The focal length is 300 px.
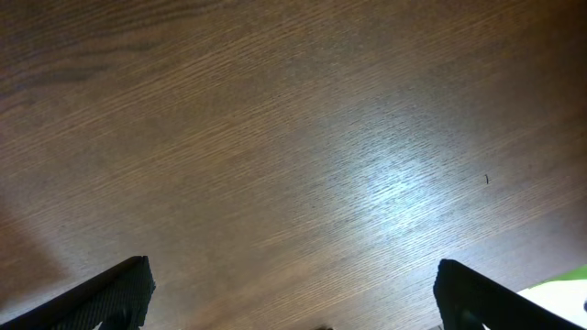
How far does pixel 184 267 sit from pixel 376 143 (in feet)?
0.675

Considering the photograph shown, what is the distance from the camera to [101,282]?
0.073 metres

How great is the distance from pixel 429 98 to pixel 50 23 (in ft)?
0.938

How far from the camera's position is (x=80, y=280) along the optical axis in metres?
0.266

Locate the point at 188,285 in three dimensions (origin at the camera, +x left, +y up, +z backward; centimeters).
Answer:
(9.7, -11.5, -28.0)

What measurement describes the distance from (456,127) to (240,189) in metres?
0.194

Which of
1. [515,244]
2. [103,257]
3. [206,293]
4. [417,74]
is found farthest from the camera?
[515,244]

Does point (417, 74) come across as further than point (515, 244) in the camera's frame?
No

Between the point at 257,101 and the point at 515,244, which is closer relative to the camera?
the point at 257,101

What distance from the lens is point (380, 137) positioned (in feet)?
0.829

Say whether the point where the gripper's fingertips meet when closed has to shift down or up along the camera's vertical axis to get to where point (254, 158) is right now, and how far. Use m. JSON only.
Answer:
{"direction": "up", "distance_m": 0.040}

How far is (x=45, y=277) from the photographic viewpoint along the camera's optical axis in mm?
261

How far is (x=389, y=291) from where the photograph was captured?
309mm

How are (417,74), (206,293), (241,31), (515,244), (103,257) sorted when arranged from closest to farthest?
(241,31) < (417,74) < (103,257) < (206,293) < (515,244)

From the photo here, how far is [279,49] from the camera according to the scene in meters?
0.222

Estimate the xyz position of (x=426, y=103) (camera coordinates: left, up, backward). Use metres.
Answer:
(-0.113, 0.051, -0.248)

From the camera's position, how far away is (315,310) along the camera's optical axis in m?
0.307

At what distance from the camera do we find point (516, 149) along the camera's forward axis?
0.891ft

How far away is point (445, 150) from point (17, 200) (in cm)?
36.0

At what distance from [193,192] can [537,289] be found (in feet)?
1.269

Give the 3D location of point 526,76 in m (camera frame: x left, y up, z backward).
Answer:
(-0.200, 0.074, -0.250)

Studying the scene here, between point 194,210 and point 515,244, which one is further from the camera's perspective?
point 515,244

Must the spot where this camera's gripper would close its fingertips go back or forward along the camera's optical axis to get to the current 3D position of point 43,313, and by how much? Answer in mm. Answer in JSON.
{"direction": "back", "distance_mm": 35}

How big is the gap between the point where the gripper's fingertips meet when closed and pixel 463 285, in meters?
0.049

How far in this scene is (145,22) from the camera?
8.13 inches

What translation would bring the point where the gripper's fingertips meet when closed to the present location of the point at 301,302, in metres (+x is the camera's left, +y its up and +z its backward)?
(-0.011, -0.106, -0.206)

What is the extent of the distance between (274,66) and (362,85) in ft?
0.235
